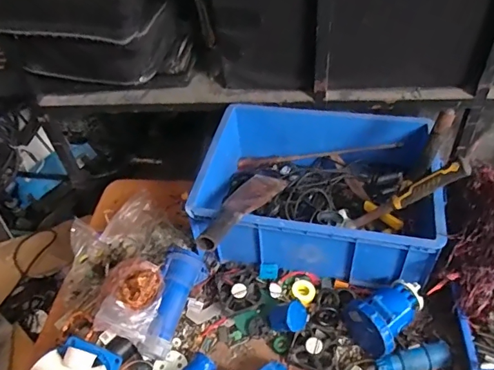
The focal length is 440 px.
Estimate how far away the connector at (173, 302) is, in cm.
85.6
